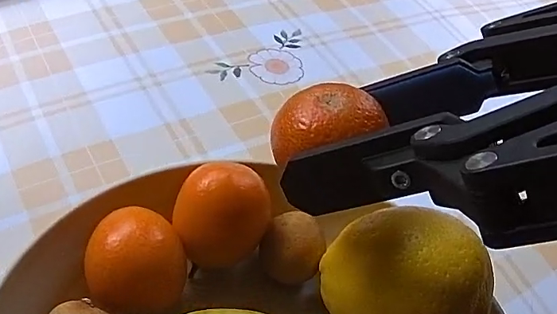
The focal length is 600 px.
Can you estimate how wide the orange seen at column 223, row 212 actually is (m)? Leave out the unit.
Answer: 0.036
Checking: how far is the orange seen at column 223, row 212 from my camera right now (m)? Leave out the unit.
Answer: 0.211
